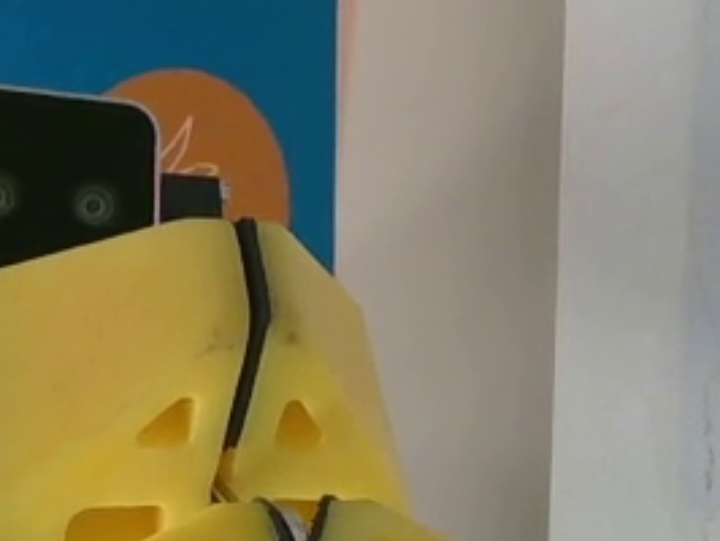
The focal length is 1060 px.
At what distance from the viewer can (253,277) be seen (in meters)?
0.10

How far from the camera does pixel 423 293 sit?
72.9 centimetres

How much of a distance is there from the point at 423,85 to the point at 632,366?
250 millimetres

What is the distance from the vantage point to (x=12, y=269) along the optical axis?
0.381 ft

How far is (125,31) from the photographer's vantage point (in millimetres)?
675

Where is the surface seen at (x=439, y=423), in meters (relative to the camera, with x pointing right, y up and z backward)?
(0.053, -0.103, -0.744)

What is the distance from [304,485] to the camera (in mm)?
110

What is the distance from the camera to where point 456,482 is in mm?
753

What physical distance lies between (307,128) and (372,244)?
0.294ft

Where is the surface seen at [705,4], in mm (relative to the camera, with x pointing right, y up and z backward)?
(150, 117, -465)

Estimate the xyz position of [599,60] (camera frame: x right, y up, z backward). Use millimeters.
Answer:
(131, 116, -587)

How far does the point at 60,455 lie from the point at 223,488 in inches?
0.68

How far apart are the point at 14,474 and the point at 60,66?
612mm

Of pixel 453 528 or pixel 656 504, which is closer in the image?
pixel 656 504

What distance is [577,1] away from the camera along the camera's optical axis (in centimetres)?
61.8

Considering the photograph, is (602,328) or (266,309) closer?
(266,309)

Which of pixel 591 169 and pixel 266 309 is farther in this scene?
pixel 591 169

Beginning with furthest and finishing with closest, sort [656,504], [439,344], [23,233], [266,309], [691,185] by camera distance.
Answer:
[439,344] → [656,504] → [691,185] → [23,233] → [266,309]

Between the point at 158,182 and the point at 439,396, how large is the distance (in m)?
0.56

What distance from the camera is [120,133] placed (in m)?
0.20

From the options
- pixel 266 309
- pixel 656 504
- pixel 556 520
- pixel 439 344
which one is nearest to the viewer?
pixel 266 309

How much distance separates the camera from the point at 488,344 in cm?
74.0

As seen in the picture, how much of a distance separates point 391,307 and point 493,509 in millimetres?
160
